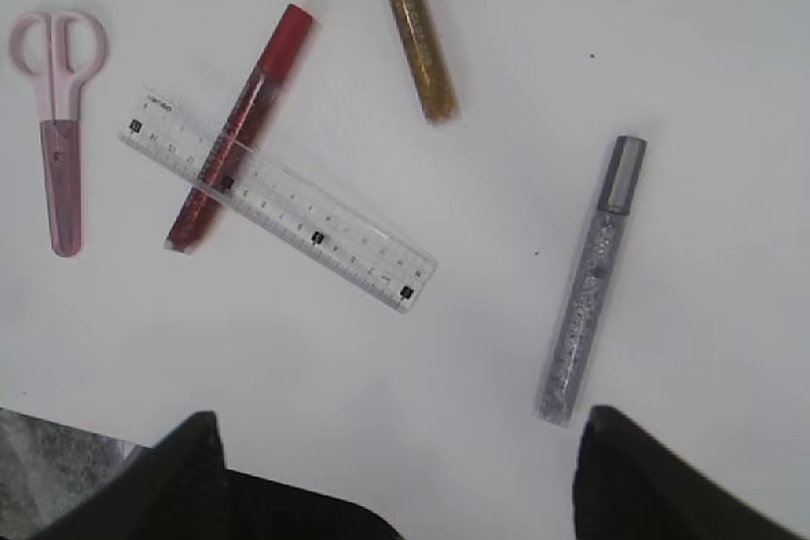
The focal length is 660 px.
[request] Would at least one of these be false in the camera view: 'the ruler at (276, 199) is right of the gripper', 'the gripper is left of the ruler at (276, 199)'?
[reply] yes
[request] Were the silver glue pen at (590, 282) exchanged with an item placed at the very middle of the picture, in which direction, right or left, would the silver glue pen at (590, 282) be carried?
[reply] left
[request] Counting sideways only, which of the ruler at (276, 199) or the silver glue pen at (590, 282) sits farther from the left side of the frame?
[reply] the silver glue pen
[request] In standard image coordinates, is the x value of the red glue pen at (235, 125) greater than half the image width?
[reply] no
